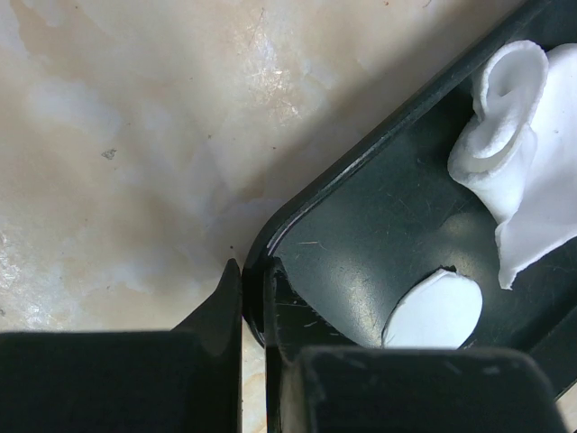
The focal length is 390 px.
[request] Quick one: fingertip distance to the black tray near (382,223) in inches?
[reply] Roughly 2.5 inches.
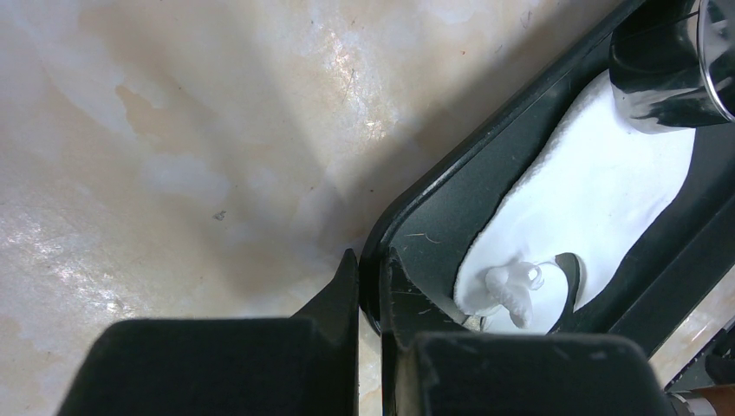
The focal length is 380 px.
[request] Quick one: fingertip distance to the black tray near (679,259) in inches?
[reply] Roughly 10.6 inches.
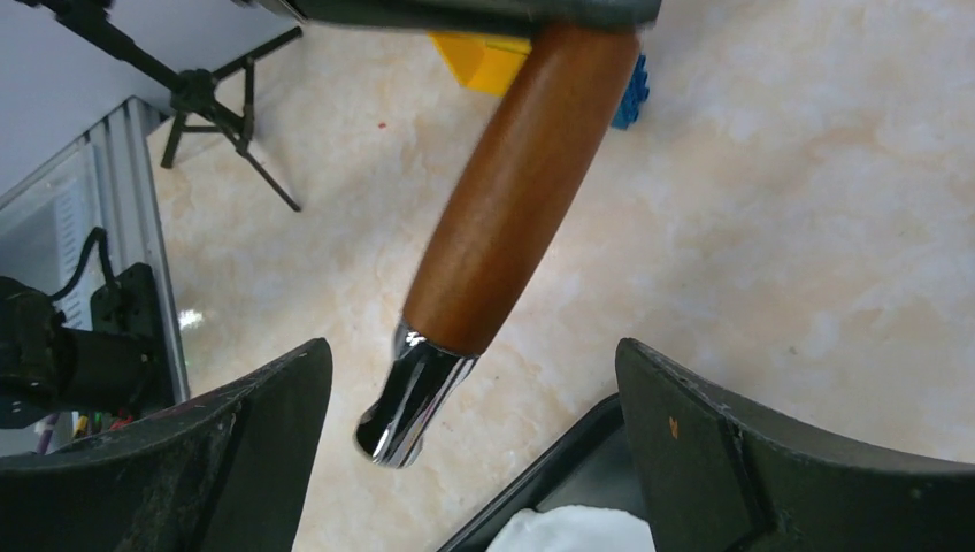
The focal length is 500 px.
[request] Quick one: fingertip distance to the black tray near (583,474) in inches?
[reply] Roughly 6.6 inches.
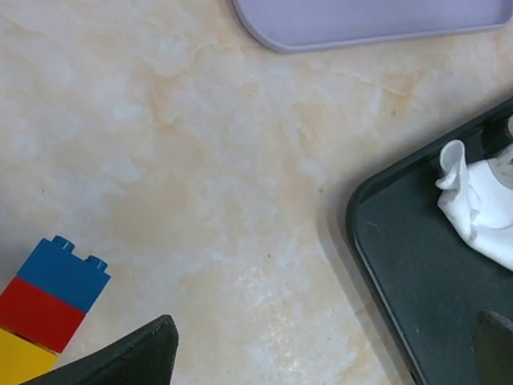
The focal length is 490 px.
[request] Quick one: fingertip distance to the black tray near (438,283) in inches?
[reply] Roughly 10.8 inches.
